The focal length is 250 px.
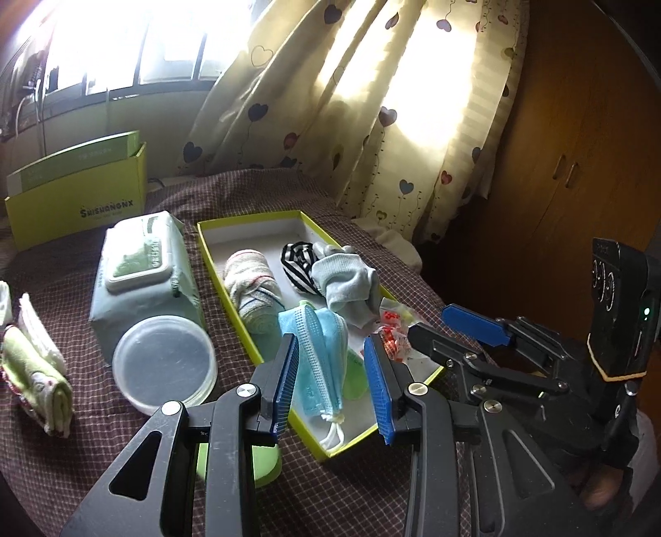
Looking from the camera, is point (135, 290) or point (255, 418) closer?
point (255, 418)

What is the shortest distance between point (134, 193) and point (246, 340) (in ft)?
0.970

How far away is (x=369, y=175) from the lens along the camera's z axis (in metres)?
0.776

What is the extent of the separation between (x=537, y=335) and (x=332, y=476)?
7.44 inches

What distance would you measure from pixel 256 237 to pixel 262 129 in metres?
0.309

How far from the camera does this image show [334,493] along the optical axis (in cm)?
13.5

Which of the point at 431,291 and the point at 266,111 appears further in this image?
the point at 266,111

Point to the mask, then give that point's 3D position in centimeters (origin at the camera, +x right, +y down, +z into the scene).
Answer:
(319,351), at (-0.6, 5.4, 17.9)

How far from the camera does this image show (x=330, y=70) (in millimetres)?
431

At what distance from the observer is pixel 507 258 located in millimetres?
773

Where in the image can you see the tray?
[214, 264]

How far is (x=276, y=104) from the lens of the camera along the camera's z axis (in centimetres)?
44.1

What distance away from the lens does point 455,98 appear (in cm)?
59.9

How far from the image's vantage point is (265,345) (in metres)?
0.217

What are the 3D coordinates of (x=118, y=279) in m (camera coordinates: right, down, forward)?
(-0.165, 0.002, 0.149)

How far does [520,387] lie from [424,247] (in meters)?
1.008

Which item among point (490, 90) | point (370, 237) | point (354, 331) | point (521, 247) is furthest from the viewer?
point (521, 247)

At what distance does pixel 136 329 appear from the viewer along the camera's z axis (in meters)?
0.133

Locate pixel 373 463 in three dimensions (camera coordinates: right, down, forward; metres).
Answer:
(0.035, 0.147, 0.159)
